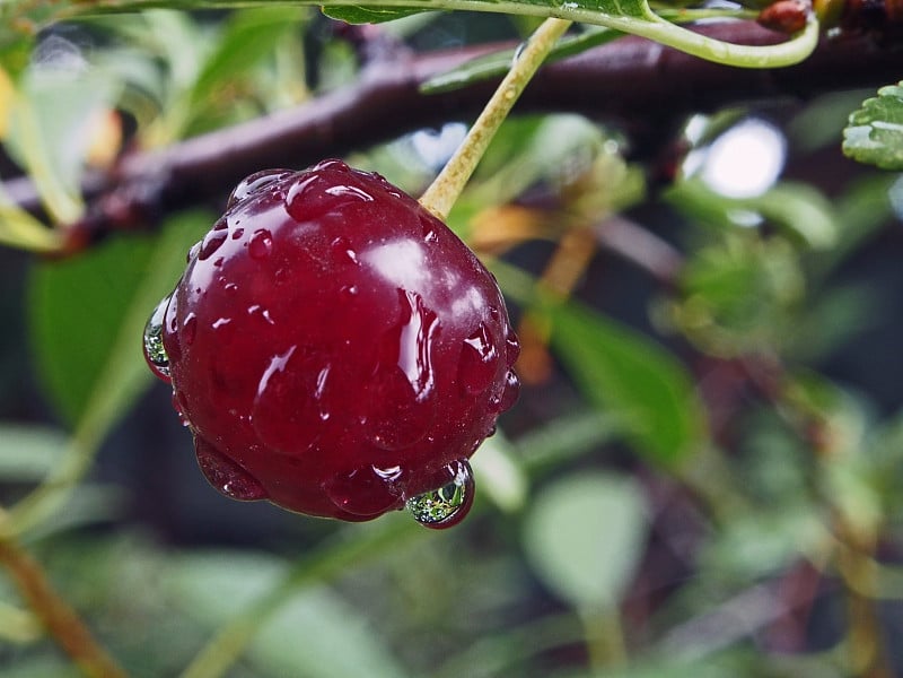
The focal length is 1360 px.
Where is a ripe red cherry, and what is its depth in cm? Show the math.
Position in the image: (334, 350)
Edges: (216, 225), (470, 503)
Size in pixels = √((470 - 216)² + (503 - 225)²) = 377 px
True size ≈ 1.8 cm
Distance from the camera = focal length · true size / size in pixels = 1360 · 1.8 / 377 = 6.5 cm
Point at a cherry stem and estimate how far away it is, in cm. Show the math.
Position in the image: (490, 119)
Edges: (431, 211), (558, 19)
Size in pixels = √((558 - 431)² + (211 - 19)²) = 230 px
True size ≈ 1.2 cm
Distance from the camera = focal length · true size / size in pixels = 1360 · 1.2 / 230 = 7.1 cm
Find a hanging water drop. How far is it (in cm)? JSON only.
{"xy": [157, 341], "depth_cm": 7.7}
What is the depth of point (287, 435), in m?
0.066
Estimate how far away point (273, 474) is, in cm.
6.7
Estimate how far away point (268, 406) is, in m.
0.065
